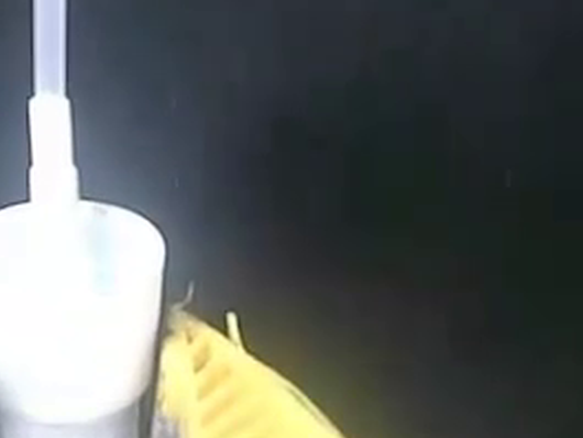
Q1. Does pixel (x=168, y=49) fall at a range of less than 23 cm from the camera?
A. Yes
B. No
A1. A

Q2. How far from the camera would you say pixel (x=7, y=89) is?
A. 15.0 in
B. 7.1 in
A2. B

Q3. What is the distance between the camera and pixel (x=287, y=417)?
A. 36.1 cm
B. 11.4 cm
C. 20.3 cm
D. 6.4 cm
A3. B

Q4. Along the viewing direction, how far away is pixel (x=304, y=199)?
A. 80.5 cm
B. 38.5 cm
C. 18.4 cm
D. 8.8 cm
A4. C

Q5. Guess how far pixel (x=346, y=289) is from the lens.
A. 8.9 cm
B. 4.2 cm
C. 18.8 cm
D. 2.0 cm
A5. C

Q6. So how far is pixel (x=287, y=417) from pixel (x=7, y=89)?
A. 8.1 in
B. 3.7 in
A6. B

